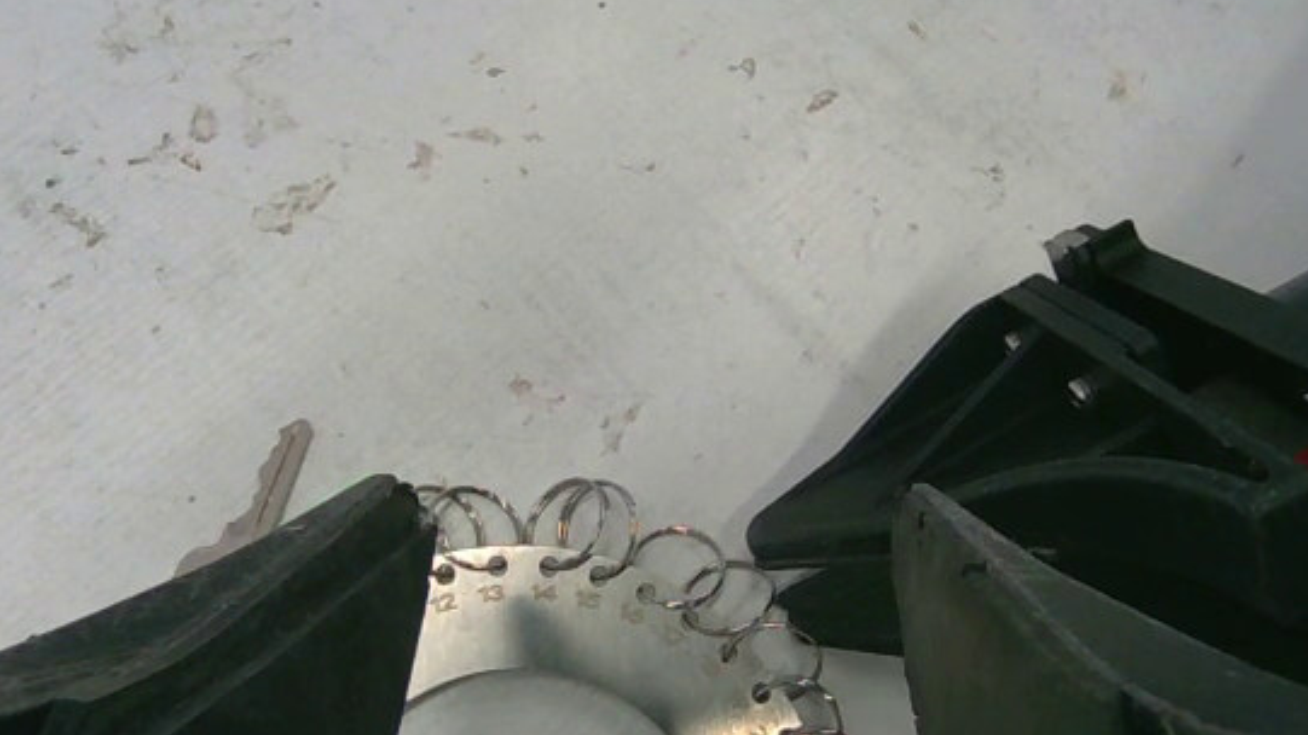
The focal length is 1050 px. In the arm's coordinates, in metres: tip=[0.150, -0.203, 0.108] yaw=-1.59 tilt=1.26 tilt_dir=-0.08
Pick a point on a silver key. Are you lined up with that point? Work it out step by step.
Silver key: pixel (284, 463)
Spot straight below the gripper: (588, 606)
Gap right in the picture ≈ -0.073 m
Gap up in the picture ≈ 0.030 m
Picture right, in the arm's axes = (cos(yaw), sin(yaw)) = (cos(-1.59), sin(-1.59)) = (-0.019, -1.000)
Picture up, in the arm's axes = (-sin(yaw), cos(yaw)) = (1.000, -0.019)
Move = gap right * picture right + gap up * picture up = -0.073 * (-0.019, -1.000) + 0.030 * (1.000, -0.019) = (0.031, 0.072) m
Target = tip + move = (0.150, -0.203) + (0.031, 0.072) = (0.181, -0.131) m
Length of the move = sqrt(0.031^2 + 0.072^2) = 0.078 m
Lined up (within 0.02 m)? 0.078 >= 0.02, so no
